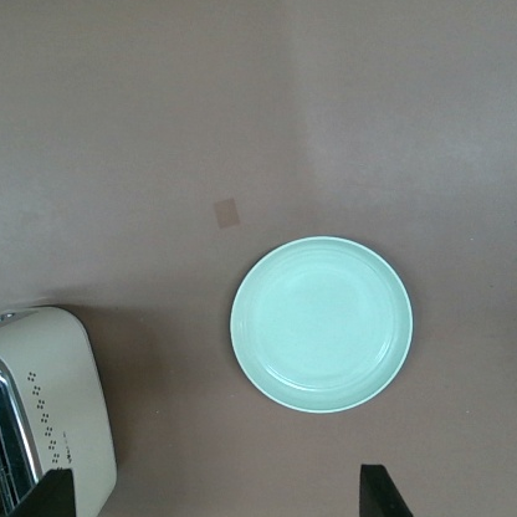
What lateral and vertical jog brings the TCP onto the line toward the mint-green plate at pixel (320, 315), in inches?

Right by 3.4 inches; up by 0.2 inches.

